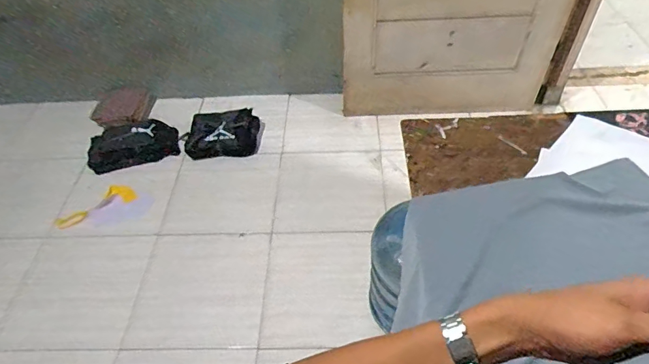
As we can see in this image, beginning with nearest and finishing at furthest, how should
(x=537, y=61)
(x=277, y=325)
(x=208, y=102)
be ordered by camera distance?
(x=277, y=325) → (x=537, y=61) → (x=208, y=102)

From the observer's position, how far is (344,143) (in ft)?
5.349

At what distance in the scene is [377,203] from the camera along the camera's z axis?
146.0 centimetres

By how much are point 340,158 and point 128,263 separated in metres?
0.791

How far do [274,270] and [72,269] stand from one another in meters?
0.631

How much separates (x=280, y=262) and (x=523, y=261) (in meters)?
0.843

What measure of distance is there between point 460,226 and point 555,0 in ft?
3.642

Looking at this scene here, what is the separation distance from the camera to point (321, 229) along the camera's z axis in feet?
4.769

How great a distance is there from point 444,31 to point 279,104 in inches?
27.11

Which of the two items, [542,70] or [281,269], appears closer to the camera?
[281,269]

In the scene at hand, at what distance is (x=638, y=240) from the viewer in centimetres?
61.8

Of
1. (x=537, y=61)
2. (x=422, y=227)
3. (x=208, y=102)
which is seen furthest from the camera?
(x=208, y=102)

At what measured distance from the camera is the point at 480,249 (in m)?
0.654

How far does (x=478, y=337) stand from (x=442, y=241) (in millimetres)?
327

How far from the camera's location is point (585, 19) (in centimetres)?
145.1

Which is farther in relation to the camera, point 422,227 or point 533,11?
point 533,11

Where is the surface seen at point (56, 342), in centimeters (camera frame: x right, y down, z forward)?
(-76.1, 45.6, 122.9)

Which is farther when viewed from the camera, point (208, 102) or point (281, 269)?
point (208, 102)

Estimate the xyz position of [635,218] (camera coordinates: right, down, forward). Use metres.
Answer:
(0.465, 0.054, 0.639)

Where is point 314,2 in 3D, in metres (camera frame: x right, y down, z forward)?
(-0.039, -0.689, 1.660)

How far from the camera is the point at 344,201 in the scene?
146.4cm

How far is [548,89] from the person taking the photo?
162.6cm

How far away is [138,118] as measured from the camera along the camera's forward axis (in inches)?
65.11
